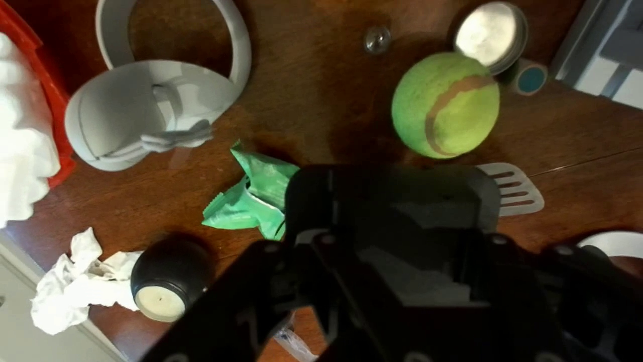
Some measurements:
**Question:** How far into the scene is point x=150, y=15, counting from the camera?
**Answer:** 24.3 cm

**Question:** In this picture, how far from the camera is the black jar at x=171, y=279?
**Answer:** 29.4 cm

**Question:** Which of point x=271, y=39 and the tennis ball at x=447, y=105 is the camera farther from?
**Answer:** point x=271, y=39

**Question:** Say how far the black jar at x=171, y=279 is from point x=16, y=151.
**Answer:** 13.6 cm

